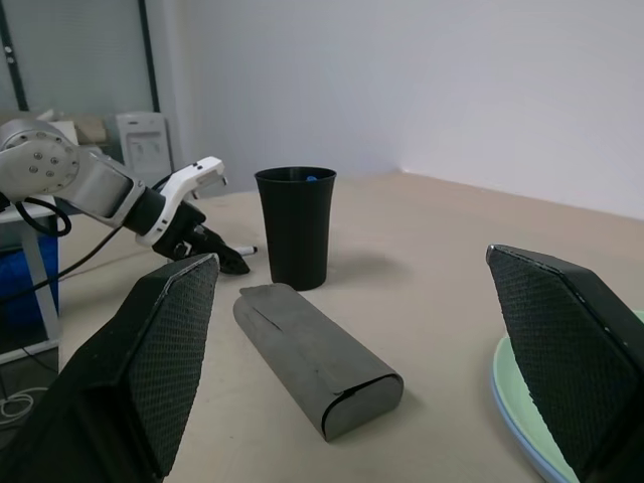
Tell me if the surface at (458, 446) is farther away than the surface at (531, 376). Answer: Yes.
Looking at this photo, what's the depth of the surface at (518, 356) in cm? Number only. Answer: 9
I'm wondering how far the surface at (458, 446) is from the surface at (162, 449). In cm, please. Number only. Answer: 19
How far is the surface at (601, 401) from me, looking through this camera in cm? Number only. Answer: 6
